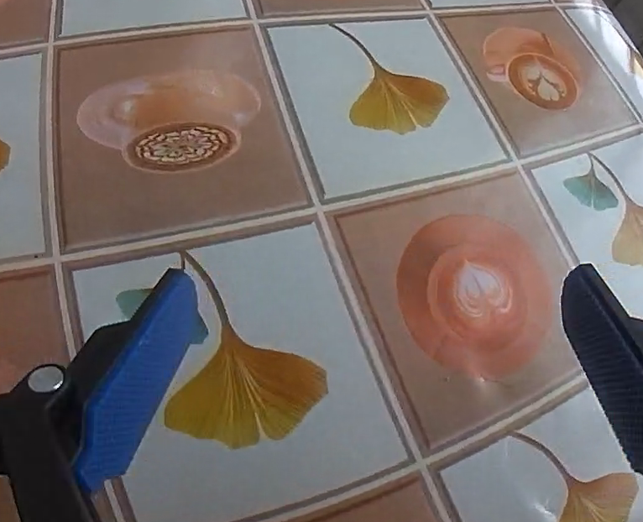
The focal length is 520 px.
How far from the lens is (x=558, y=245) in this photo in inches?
8.24

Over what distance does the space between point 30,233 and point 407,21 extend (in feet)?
0.670

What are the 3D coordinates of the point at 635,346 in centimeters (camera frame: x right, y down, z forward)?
(5.4, 1.8, 7.9)

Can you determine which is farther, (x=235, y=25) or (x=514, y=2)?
(x=514, y=2)

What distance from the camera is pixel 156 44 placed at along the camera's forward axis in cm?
20.2

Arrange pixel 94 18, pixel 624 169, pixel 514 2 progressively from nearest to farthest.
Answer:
pixel 94 18, pixel 624 169, pixel 514 2

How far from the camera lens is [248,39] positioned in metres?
0.214

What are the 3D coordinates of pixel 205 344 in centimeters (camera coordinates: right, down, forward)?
(-3.7, 2.8, 16.4)

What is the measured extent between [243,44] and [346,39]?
5.0 centimetres

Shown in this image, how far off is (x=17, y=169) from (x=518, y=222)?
203 millimetres

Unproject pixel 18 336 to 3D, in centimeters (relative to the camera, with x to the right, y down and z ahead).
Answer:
(-9.9, 3.0, 14.8)

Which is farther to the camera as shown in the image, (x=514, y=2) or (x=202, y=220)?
(x=514, y=2)

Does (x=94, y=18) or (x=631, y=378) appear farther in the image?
(x=94, y=18)

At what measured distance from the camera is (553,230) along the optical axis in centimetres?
21.2

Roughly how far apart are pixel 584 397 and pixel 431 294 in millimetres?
77

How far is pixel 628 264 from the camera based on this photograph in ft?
0.698

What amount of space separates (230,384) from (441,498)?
0.078 meters

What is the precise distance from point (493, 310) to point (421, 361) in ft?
0.123

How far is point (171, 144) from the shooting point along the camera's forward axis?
18.7 centimetres

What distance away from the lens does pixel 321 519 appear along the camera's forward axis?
0.491 ft

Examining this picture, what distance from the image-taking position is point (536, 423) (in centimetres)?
17.6

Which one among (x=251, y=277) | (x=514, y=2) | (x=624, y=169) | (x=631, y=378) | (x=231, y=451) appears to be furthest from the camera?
(x=514, y=2)

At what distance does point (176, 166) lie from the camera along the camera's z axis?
0.184m
